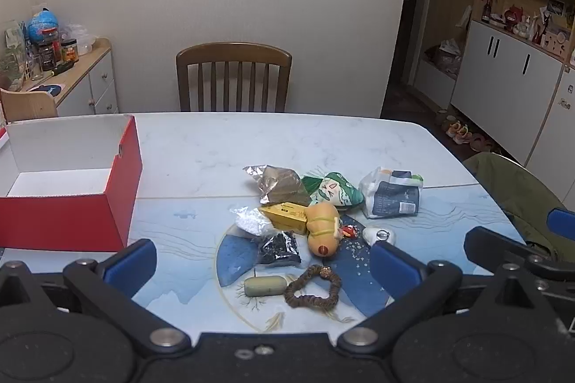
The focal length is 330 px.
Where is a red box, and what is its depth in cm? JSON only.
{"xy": [55, 184], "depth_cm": 51.8}
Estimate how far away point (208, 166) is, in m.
0.605
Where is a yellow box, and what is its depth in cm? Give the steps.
Location: (288, 216)
Opposite edges: (260, 210), (306, 220)
Size in the image = √((306 − 260)² + (220 − 210)²) = 47 px
True size ≈ 6.8 cm
Depth = focal length × true size / size in the image = 330 × 6.8 / 47 = 47.7 cm
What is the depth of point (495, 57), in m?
1.945
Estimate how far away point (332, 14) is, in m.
1.295
